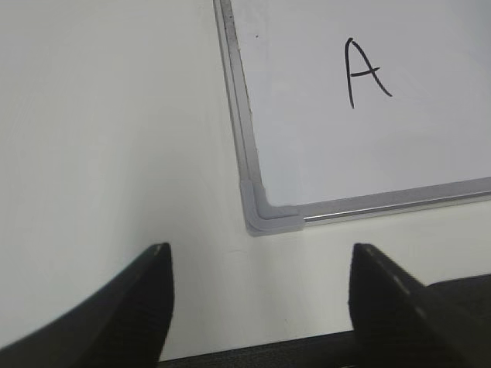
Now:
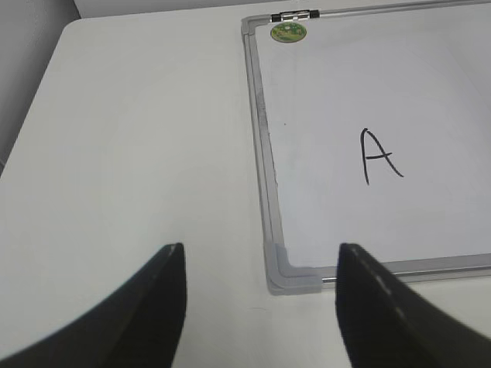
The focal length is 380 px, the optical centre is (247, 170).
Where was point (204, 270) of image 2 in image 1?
[176, 216]
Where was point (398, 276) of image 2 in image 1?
[383, 209]
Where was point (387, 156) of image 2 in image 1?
[374, 71]
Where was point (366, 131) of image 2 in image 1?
[351, 41]
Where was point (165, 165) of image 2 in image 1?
[120, 95]
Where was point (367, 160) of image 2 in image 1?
[352, 78]
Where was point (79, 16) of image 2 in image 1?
out of view
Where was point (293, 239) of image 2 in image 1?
[271, 175]
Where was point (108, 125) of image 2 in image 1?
[46, 47]
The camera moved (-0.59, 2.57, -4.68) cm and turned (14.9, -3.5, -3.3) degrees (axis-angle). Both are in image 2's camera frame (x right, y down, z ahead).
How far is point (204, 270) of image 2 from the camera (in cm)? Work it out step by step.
Match in image 1: (176, 216)
Lens distortion: small
Without the rotation = (176, 216) rotated by (-14.9, 3.5, 3.3) degrees = (190, 317)
Parallax in y = 317 − 270 = 47 px
Pixels from centre = 317 − 170 = 147 px
Depth = (focal length × move down − pixels from centre × move ahead) / parallax = (380 × 2.57 − 147 × (-4.68)) / 47 = (976.6 − (-687.96)) / 47 = 1664.56 / 47 = 35.4 cm
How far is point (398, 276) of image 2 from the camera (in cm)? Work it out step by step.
Match in image 1: (383, 209)
Lens distortion: small
Without the rotation = (383, 209) rotated by (-14.9, 3.5, 3.3) degrees = (414, 326)
Parallax in y = 326 − 276 = 50 px
Pixels from centre = 326 − 170 = 156 px
Depth = (focal length × move down − pixels from centre × move ahead) / parallax = (380 × 2.57 − 156 × (-4.68)) / 50 = (976.6 − (-730.08)) / 50 = 1706.68 / 50 = 34.1 cm
